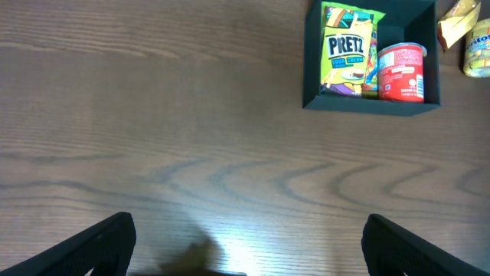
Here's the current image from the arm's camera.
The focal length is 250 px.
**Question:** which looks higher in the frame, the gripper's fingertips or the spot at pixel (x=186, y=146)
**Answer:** The spot at pixel (x=186, y=146)

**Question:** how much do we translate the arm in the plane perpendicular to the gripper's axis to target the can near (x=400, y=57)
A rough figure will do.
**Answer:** Right by 10 inches, up by 0 inches

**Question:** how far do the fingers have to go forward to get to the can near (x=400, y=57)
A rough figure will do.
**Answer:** 14 inches

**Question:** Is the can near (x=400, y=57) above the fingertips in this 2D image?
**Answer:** Yes

